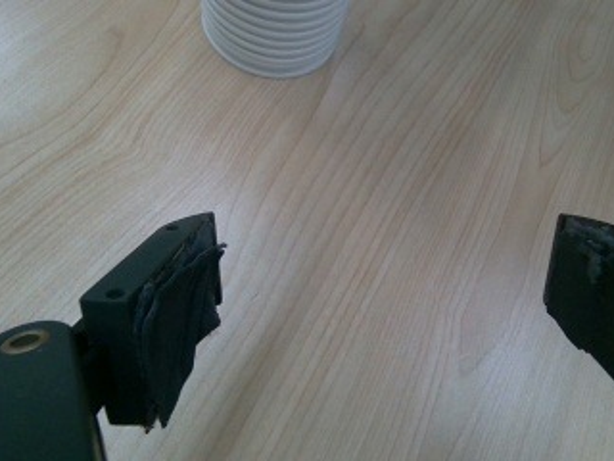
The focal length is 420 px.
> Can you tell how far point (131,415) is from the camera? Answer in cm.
6.4
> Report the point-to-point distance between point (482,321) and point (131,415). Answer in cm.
16.3
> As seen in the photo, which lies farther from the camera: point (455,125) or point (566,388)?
point (455,125)
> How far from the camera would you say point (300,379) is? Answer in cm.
16.7
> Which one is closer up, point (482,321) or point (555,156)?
point (482,321)
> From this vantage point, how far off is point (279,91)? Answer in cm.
21.4
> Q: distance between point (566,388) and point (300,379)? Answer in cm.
12.3
